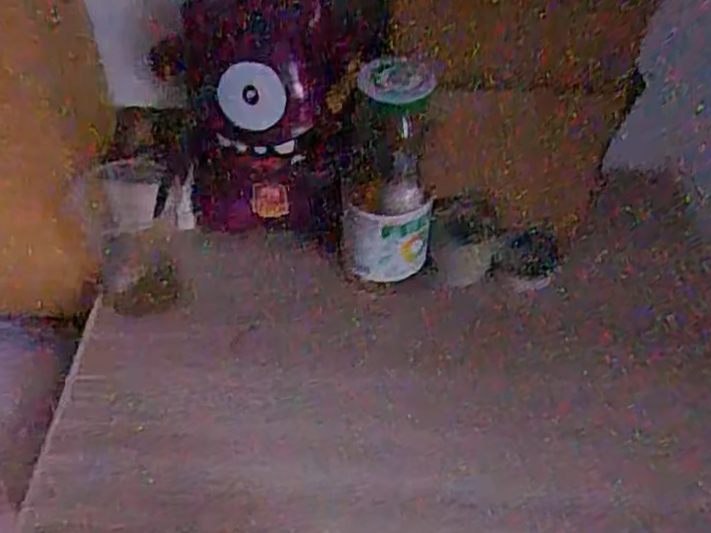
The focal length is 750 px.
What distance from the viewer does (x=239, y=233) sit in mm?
541

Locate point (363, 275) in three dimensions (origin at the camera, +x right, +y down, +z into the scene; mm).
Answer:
(5, 6, 511)

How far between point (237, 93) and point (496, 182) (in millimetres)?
175

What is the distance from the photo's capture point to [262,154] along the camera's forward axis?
1.577 ft

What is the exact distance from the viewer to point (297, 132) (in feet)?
1.525

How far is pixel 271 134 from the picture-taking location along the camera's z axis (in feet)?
1.546

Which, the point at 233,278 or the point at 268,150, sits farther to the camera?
the point at 233,278

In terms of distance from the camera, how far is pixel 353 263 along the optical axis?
50.6 cm

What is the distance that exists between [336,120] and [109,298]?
202mm

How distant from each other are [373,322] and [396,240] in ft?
0.271

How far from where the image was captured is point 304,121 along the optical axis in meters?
0.456

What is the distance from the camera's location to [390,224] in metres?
0.478

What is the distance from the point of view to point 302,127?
46.1 centimetres

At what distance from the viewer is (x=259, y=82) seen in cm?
44.9

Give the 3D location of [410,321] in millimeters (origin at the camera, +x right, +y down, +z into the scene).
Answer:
(40, 40, 545)

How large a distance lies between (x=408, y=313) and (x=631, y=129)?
19.5 cm

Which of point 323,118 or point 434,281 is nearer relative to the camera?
point 323,118

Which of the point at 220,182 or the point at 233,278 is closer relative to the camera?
the point at 220,182

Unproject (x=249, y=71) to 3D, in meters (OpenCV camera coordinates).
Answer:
(-0.062, -0.114, 0.436)

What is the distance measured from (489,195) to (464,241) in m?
0.035
